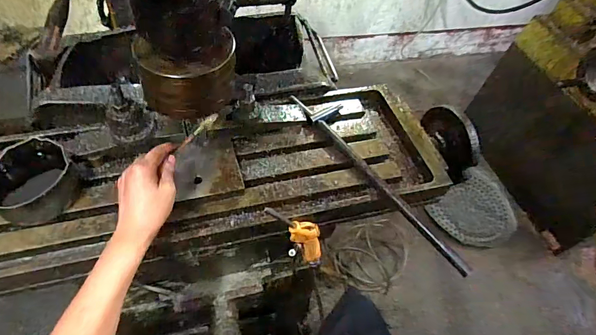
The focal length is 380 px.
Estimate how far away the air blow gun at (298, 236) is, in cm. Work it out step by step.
Endpoints: (268, 207), (313, 265)
Physical span ≈ 11.5 cm
Apparent span = √((313 − 268)² + (265 − 207)²) = 73 px
Distance = focal length × physical span / apparent span = 380 × 11.5 / 73 = 59.9 cm
